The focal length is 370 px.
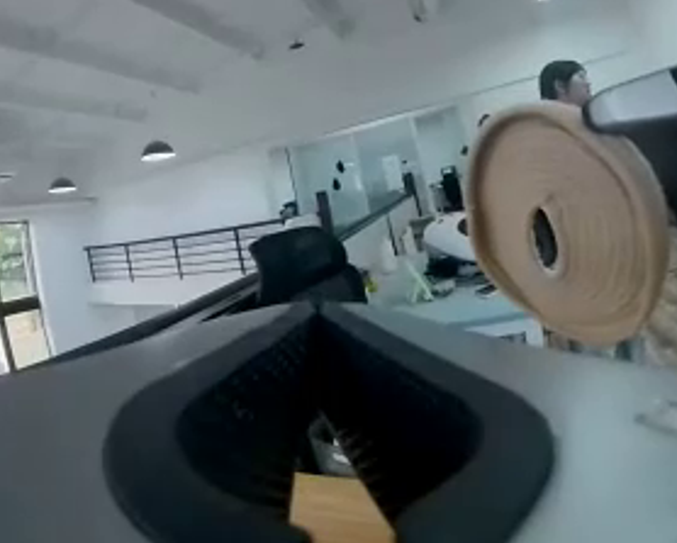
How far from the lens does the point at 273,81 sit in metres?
5.39

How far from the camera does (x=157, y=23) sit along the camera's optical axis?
3508 mm

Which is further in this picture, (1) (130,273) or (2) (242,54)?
(1) (130,273)

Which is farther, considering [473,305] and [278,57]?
[278,57]

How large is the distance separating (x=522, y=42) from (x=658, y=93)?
5.64 metres

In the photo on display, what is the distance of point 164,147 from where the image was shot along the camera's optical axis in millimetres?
4873

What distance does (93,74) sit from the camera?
13.615 feet

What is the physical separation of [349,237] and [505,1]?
4731mm

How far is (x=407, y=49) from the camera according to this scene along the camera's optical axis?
471.8 cm

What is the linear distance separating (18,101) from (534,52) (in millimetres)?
7596

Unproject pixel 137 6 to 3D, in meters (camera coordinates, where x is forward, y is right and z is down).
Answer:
(3.039, -2.326, -2.808)

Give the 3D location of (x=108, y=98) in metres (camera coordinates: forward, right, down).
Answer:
(5.110, -3.971, -2.668)

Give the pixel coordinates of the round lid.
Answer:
(575,227)

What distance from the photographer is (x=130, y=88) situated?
196.93 inches

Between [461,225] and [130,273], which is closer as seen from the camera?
[461,225]

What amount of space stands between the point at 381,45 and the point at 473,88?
1.57m

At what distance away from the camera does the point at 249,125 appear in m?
5.70

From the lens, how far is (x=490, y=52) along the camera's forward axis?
14.402 ft
